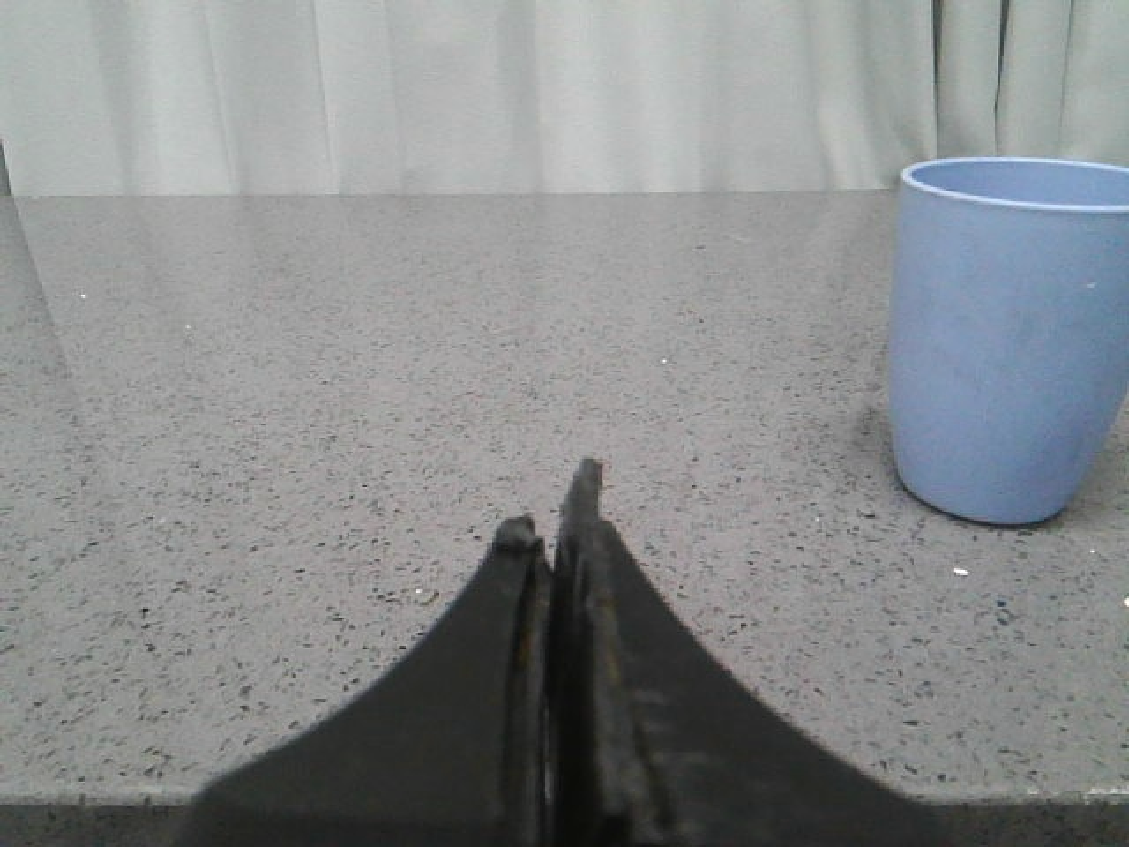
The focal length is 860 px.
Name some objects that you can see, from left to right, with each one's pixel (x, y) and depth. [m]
white curtain: [97, 96]; 0.738 m
blue cup: [1009, 355]; 0.250 m

